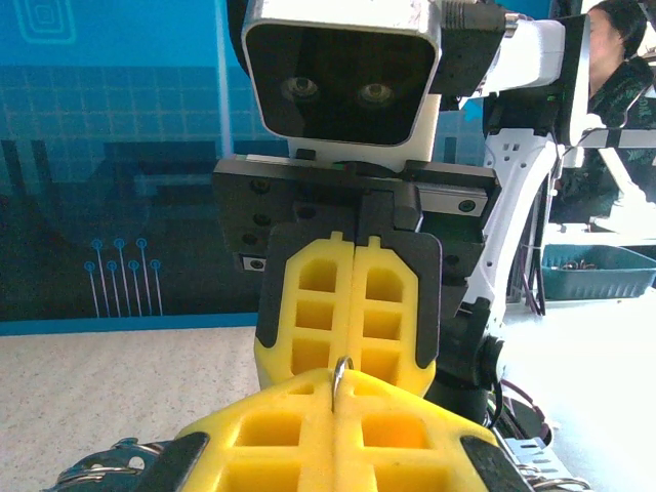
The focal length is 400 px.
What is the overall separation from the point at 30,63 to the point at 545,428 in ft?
2.73

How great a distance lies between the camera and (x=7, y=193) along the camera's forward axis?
631 millimetres

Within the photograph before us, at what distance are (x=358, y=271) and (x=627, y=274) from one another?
80.4cm

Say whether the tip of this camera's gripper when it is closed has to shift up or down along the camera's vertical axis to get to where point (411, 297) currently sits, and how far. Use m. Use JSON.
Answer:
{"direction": "up", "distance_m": 0.019}

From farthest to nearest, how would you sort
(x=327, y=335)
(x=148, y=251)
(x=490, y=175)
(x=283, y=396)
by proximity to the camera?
(x=148, y=251)
(x=490, y=175)
(x=327, y=335)
(x=283, y=396)

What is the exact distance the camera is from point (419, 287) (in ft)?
0.38

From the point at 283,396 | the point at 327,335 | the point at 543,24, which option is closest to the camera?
the point at 283,396

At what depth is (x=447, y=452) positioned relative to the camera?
0.194 feet

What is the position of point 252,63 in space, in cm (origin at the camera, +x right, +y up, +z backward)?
(-1.9, 4.5, -9.8)

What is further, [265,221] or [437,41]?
[265,221]

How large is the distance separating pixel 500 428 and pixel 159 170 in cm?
60.0

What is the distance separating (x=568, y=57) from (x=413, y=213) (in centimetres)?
35.2

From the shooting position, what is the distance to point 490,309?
36.4cm

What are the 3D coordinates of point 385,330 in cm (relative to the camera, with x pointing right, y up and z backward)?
(1.7, -2.5, -11.6)

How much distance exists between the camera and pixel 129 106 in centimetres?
60.9

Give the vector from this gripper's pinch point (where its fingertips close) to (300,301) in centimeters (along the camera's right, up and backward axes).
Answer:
(-0.9, 1.8, -1.9)

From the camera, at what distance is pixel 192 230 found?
0.67m

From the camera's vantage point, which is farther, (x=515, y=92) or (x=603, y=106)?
(x=603, y=106)

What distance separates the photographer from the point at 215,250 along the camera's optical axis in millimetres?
686

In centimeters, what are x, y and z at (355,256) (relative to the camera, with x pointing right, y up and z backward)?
(0.8, -0.3, -11.9)

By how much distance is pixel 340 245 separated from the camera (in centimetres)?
12.1

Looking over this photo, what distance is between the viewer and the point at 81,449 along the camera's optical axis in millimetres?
407

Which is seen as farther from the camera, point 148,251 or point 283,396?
point 148,251

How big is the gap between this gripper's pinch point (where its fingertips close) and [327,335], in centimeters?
1.8

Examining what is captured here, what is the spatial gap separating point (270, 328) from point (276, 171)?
5.4cm

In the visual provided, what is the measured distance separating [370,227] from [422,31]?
0.06 meters

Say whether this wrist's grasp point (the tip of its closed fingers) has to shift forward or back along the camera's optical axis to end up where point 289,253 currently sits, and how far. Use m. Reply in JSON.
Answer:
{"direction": "forward", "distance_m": 0.026}
